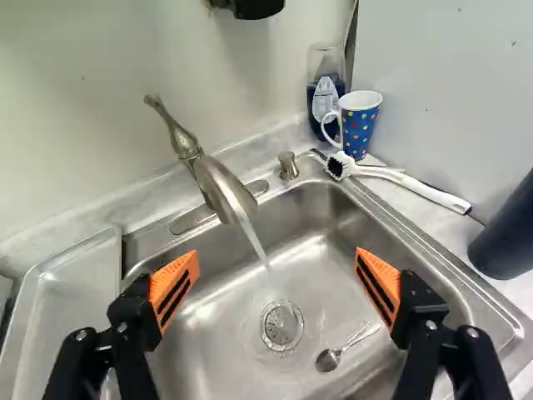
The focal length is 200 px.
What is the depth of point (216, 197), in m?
0.242
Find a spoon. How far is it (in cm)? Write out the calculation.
Location: (329, 359)
Endpoints: (317, 369), (371, 321)
Apparent span = sqrt((371 - 317)^2 + (369 - 321)^2) = 72 px
Real span: about 16.1 cm
Distance = focal length * real span / apparent span = 200 * 16.1 / 72 = 44.7 cm
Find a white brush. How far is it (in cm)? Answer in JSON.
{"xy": [408, 182], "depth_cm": 41.9}
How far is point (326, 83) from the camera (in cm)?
44.2
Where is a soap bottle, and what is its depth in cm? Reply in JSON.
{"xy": [325, 95], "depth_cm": 46.0}
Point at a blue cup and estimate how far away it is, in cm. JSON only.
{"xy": [358, 125], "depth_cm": 43.1}
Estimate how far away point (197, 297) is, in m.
0.541
